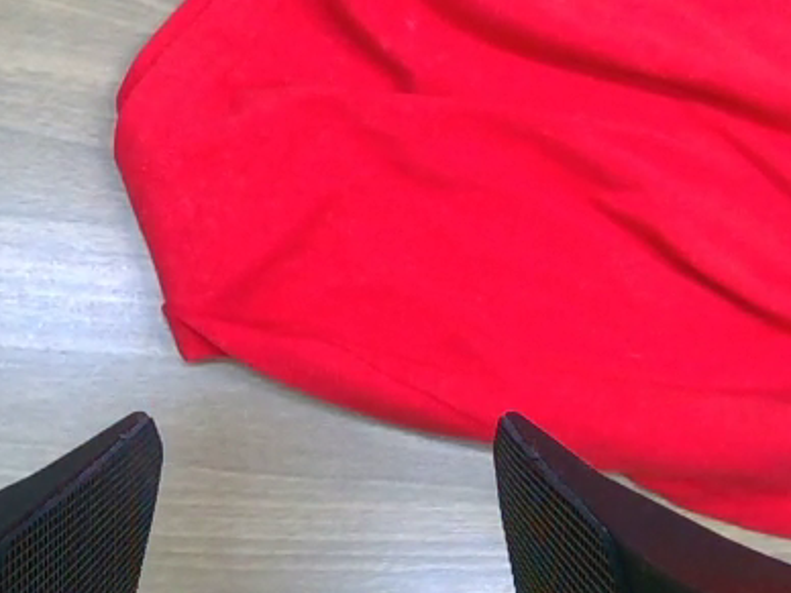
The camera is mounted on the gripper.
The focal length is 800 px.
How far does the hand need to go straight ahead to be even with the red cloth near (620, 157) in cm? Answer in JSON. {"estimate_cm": 15.9}
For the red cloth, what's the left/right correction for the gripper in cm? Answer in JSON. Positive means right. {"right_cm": 10.5}
